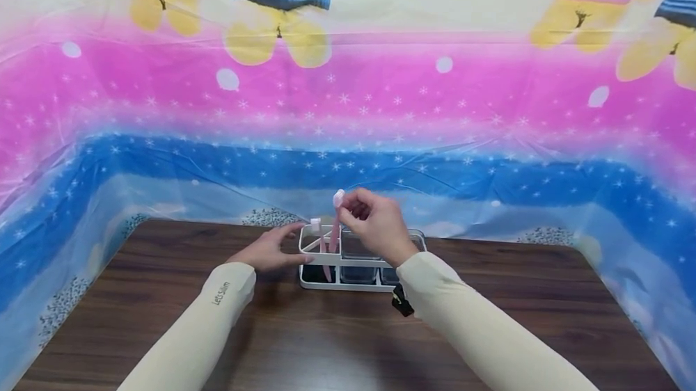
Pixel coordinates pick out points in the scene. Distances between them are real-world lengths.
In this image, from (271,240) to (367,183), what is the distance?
0.26 metres

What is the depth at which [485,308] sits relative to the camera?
37.7 cm

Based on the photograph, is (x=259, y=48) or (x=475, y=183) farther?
(x=475, y=183)

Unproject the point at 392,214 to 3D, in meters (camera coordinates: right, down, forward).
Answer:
(0.058, 0.028, 0.464)

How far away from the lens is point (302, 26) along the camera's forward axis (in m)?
0.55

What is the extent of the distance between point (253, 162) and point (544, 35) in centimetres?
54.2

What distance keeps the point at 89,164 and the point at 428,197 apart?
67.1cm

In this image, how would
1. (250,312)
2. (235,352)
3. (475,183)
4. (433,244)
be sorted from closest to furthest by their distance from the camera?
(235,352), (250,312), (475,183), (433,244)

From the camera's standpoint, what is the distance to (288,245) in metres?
0.67

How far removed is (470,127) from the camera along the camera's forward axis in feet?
2.19

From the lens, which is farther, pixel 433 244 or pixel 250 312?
pixel 433 244

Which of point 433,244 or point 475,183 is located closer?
point 475,183

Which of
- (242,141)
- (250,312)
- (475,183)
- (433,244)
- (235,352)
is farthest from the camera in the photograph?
(433,244)

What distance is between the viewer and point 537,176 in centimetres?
71.0

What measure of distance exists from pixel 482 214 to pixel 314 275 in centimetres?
38.6

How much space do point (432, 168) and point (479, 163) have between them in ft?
0.29

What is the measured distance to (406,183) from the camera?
73.8 cm

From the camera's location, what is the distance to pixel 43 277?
493 millimetres

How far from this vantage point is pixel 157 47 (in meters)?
0.56

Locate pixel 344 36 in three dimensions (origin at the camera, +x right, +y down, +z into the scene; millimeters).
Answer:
(-7, -277, 563)

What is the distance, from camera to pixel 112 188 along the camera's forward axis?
2.312ft

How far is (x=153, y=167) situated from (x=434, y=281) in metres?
0.62

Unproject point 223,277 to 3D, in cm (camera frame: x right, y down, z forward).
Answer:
(-16.6, 12.1, 44.8)
